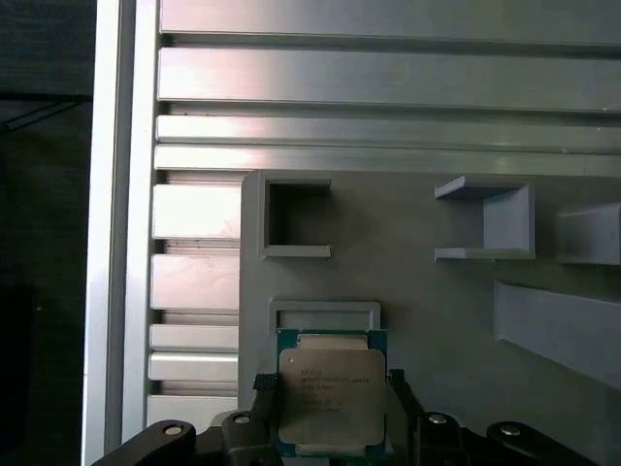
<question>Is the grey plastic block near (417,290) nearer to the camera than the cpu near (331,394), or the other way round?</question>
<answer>cpu</answer>
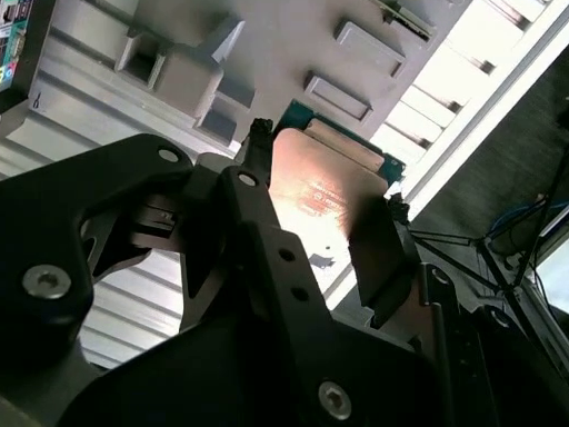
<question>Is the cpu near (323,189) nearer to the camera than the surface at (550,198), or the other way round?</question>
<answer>cpu near (323,189)</answer>
